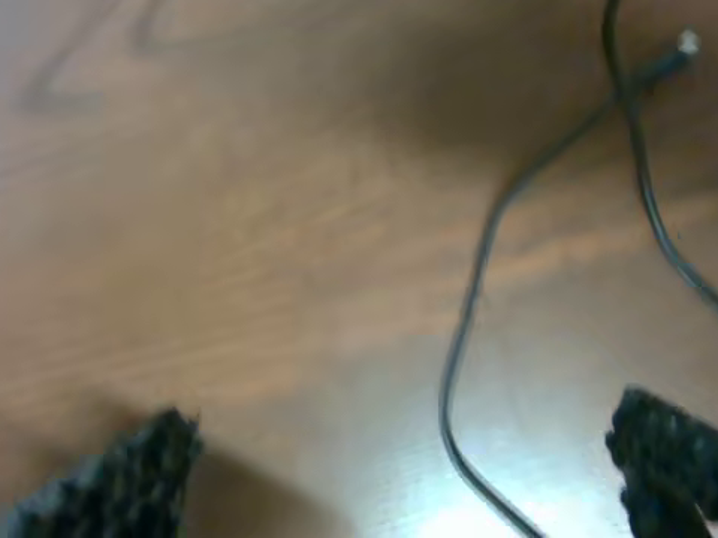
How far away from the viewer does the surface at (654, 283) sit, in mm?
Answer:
Approximately 236 mm.
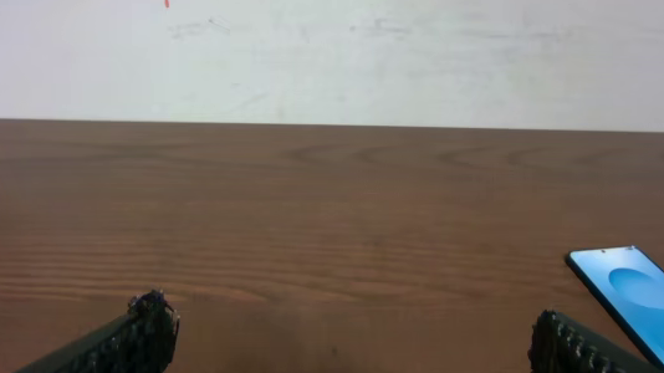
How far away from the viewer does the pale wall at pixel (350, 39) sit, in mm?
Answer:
Approximately 557 mm.
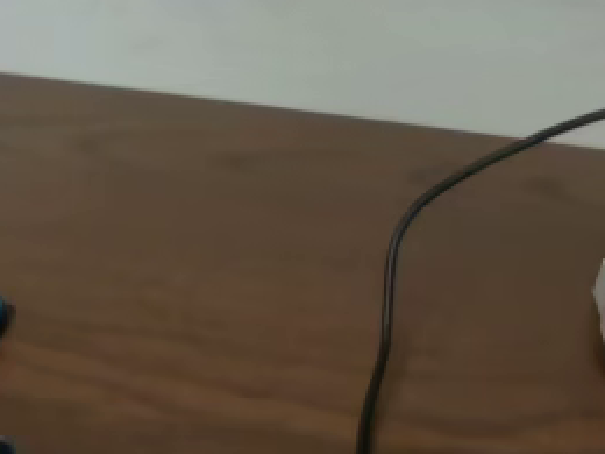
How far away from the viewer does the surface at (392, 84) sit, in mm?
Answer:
Approximately 603 mm.
